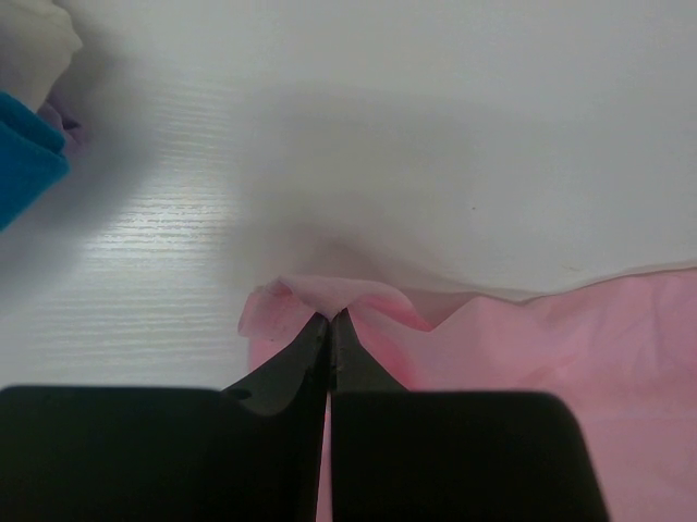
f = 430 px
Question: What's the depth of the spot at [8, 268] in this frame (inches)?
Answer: roughly 7.8 inches

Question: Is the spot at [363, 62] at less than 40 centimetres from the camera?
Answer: yes

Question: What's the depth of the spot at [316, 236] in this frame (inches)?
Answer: roughly 8.8 inches

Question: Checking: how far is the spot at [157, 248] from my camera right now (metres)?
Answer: roughly 0.210 metres

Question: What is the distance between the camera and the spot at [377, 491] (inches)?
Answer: roughly 1.2 inches

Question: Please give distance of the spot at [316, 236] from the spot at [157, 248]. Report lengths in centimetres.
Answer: roughly 7.9 centimetres

